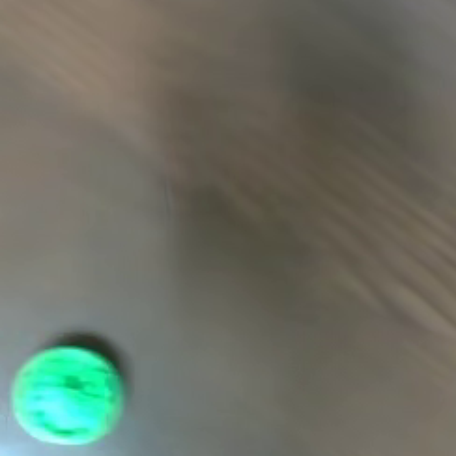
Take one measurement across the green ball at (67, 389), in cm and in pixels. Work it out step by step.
Actual size: about 5.2 cm
Endpoints: (67, 346), (67, 443)
Size in the image = 443 - 346 = 97 px
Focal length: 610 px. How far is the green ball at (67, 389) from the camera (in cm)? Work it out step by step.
Distance from the camera = focal length * actual size / size in the image = 610 * 5.2 / 97 = 32.7 cm
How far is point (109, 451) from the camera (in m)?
0.349
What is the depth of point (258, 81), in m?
0.374
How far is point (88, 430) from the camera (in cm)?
32.5
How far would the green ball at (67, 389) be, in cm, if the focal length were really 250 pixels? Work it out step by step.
Distance from the camera = focal length * actual size / size in the image = 250 * 5.2 / 97 = 13.4 cm
